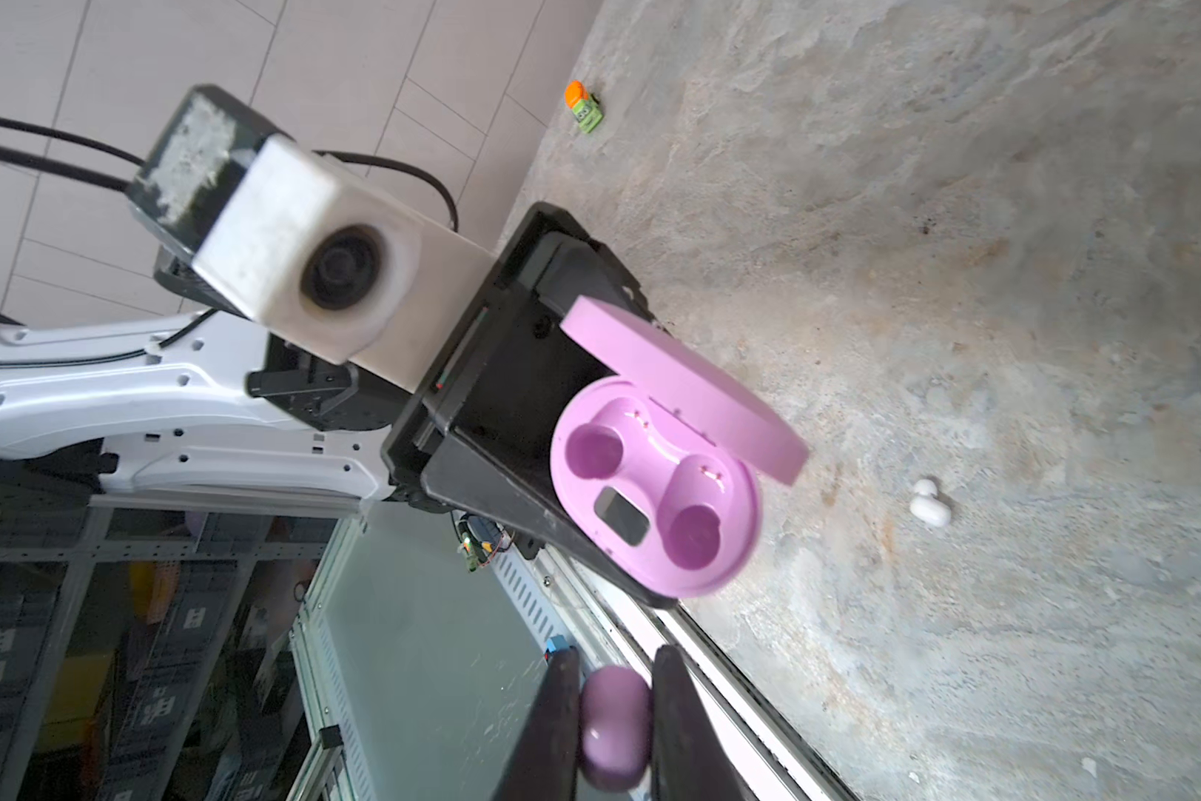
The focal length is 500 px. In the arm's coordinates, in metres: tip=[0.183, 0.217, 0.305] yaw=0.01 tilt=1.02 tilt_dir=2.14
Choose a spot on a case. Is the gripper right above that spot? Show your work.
Case: at (652, 482)
Spot straight below the gripper: (909, 608)
Gap right in the picture ≈ -0.002 m
Gap up in the picture ≈ 0.038 m
Picture right, in the arm's axes = (cos(yaw), sin(yaw)) = (cos(0.01), sin(0.01)) = (1.000, 0.010)
Picture up, in the arm's axes = (-sin(yaw), cos(yaw)) = (-0.010, 1.000)
Move = gap right × picture right + gap up × picture up = -0.002 × (1.000, 0.010) + 0.038 × (-0.010, 1.000) = (-0.002, 0.038) m
New position = tip + move = (0.183, 0.217) + (-0.002, 0.038) = (0.181, 0.255) m
Length of the move = √((-0.002)² + 0.038²) = 0.038 m
Lined up (within 0.02 m)? 0.038 ≥ 0.02, so no
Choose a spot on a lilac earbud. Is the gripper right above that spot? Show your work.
Lilac earbud: at (613, 728)
Spot straight below the gripper: (909, 608)
Gap right in the picture ≈ 0.009 m, ignoring height (the point only appears left of the landing spot because of the viewpoint)
Gap up in the picture ≈ -0.005 m
Picture right, in the arm's axes = (cos(yaw), sin(yaw)) = (cos(0.01), sin(0.01)) = (1.000, 0.010)
Picture up, in the arm's axes = (-sin(yaw), cos(yaw)) = (-0.010, 1.000)
Move = gap right × picture right + gap up × picture up = 0.009 × (1.000, 0.010) + (-0.005) × (-0.010, 1.000) = (0.009, -0.005) m
New position = tip + move = (0.183, 0.217) + (0.009, -0.005) = (0.192, 0.212) m
Length of the move = √(0.009² + (-0.005)²) = 0.010 m
Lined up (within 0.02 m)? 0.010 < 0.02, so yes
